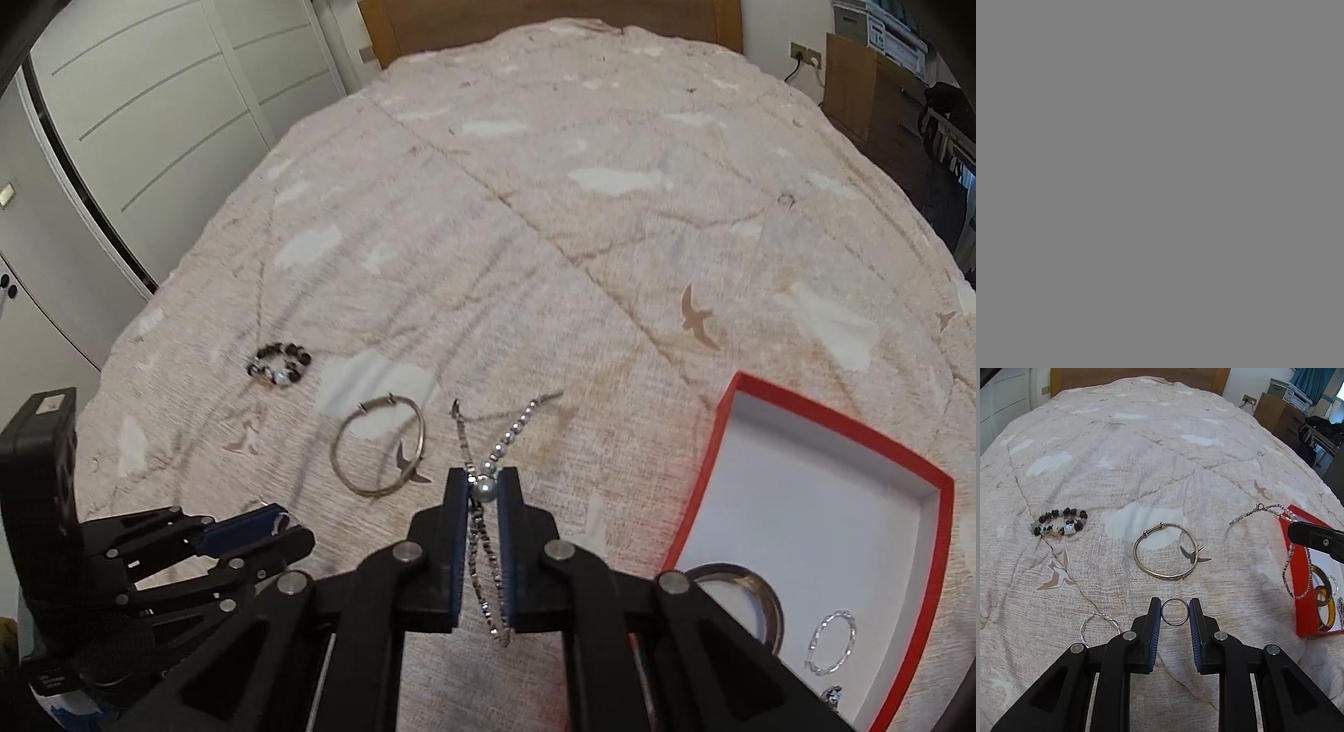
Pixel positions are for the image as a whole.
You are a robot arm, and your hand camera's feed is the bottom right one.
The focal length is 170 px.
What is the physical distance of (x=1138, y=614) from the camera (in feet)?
0.483

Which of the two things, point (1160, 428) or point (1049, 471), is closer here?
point (1049, 471)

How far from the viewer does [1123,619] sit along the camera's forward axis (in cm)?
14.3

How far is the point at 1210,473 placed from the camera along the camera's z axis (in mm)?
282

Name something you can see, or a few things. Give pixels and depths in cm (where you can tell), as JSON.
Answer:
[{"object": "necklace", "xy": [1287, 564]}, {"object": "twisted hoop earring", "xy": [1112, 621]}, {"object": "dark beaded bracelet", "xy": [1059, 522]}, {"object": "red box", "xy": [1300, 614], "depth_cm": 15.3}, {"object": "small silver ring", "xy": [1175, 610]}, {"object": "silver bangle", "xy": [1167, 576]}]

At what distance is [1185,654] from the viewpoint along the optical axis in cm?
13.3

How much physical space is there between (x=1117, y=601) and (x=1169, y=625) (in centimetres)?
5.2

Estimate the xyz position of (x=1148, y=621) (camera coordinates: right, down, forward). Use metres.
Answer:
(-0.008, 0.039, 0.090)

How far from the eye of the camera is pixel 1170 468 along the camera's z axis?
27.1 cm

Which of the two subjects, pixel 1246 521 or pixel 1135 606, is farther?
pixel 1246 521

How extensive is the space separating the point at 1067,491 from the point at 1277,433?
182.2 cm

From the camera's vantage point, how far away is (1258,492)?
274mm

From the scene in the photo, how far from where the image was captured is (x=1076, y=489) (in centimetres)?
21.9

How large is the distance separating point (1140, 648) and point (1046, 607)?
0.397 ft

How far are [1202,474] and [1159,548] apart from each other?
0.560 ft

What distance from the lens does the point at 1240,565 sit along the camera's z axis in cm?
18.6

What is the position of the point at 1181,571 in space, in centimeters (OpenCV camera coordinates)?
(2.0, 2.2, 17.6)

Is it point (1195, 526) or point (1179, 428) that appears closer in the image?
point (1195, 526)
